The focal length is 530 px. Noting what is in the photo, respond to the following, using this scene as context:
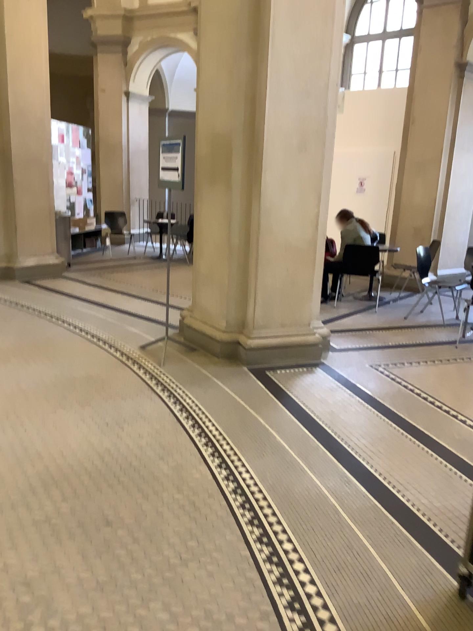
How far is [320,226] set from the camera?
4.62 meters

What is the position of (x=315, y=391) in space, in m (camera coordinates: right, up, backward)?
(0.59, -0.59, -3.96)

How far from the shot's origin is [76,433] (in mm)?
3139

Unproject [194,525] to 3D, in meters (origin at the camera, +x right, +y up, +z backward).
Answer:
(-0.19, -0.95, -2.36)

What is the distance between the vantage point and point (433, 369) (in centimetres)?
446

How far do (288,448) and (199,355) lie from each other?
1.74 meters

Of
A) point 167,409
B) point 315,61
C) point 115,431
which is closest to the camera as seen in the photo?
point 115,431

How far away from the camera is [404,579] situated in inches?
82.3

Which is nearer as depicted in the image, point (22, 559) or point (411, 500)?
point (22, 559)

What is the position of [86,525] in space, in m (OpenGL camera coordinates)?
(-0.67, -0.94, -2.33)

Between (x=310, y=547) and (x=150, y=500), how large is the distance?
788 mm

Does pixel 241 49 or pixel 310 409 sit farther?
pixel 241 49

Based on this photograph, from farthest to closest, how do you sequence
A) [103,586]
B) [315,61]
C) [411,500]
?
1. [315,61]
2. [411,500]
3. [103,586]

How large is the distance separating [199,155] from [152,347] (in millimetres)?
1746

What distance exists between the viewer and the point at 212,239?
464 centimetres

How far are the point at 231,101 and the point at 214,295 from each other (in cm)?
162

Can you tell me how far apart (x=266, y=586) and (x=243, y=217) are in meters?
3.00

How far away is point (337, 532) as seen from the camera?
7.70ft

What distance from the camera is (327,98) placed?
417 cm

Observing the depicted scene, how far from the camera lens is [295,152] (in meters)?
4.14

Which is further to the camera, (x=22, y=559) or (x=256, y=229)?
(x=256, y=229)

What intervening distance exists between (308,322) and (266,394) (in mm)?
924

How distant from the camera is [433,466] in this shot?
294cm
